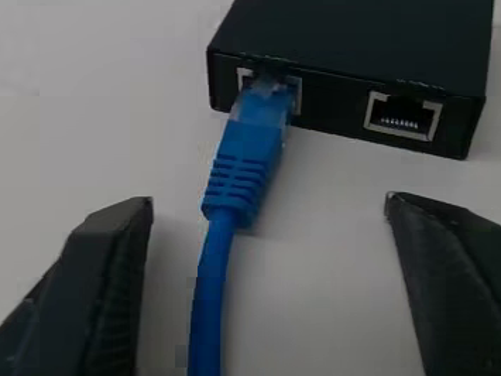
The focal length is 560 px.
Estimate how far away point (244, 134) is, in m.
0.113
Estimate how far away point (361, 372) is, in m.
0.089
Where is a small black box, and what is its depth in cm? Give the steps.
Location: (378, 37)
Edges: (217, 33), (487, 63)
Span in pixels = √((487 − 217)² + (63 − 33)²) = 272 px
Real span ≈ 5.6 cm
Depth = focal length × real span ÷ span in pixels = 560 × 5.6 ÷ 272 = 11.5 cm
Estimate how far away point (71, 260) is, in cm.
7.3
